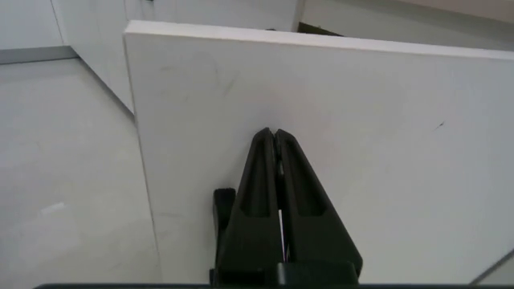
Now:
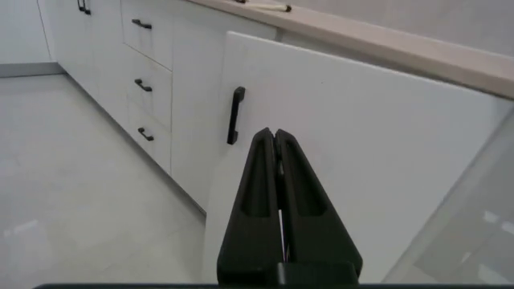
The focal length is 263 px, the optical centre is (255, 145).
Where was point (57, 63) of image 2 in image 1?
[69, 46]
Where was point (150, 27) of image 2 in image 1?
[152, 1]
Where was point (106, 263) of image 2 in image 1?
[113, 261]
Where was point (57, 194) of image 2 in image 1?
[66, 185]
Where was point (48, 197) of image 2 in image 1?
[57, 188]
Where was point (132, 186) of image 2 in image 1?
[142, 176]
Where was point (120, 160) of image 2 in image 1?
[131, 148]
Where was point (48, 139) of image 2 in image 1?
[59, 126]
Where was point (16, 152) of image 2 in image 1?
[27, 141]
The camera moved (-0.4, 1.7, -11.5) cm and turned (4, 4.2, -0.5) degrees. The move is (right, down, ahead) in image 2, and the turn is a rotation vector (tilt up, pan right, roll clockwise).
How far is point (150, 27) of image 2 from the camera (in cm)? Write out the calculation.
In image 1: (152, 1)
Lens distortion: small
With the camera's turn undone = (152, 1) rotated by (-4, -4.2, 0.5) degrees = (134, 19)
Parallax in x = 134 - 150 = -16 px
Pixels from centre = 134 - 255 = -121 px
Depth = (focal length * move right - pixels from centre * move ahead) / parallax = (263 * (-0.4) - (-121) * (-11.5)) / (-16) = (-105.2 - 1391.5) / (-16) = -1496.7 / (-16) = 93.5 cm
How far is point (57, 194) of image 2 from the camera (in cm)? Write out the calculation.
In image 1: (66, 185)
Lens distortion: small
With the camera's turn undone = (66, 185) rotated by (-4, -4.2, 0.5) degrees = (32, 205)
Parallax in x = 32 - 57 = -25 px
Pixels from centre = 32 - 255 = -223 px
Depth = (focal length * move right - pixels from centre * move ahead) / parallax = (263 * (-0.4) - (-223) * (-11.5)) / (-25) = (-105.2 - 2564.5) / (-25) = -2669.7 / (-25) = 106.8 cm
